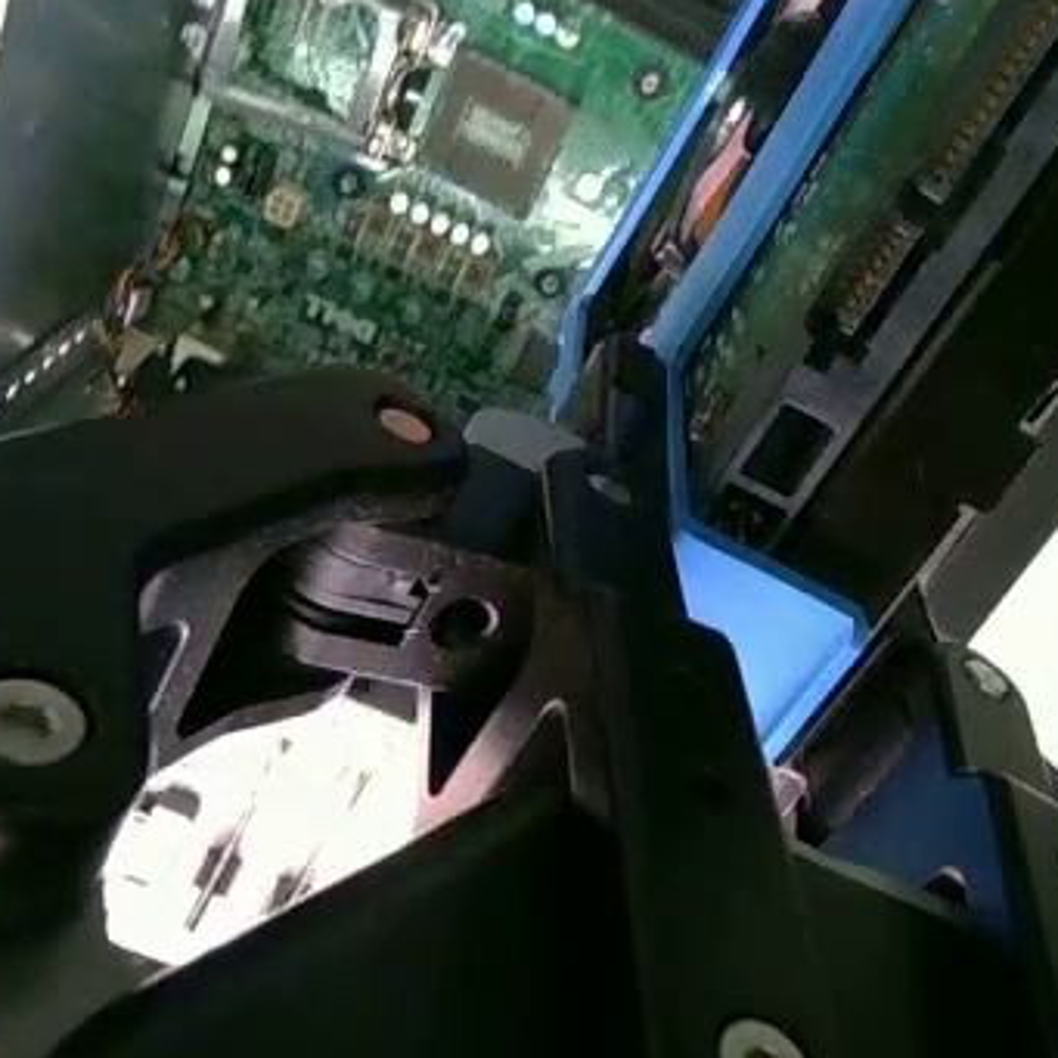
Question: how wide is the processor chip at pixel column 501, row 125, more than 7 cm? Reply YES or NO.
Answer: NO.

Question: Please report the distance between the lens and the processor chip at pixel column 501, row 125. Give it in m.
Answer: 0.396 m.

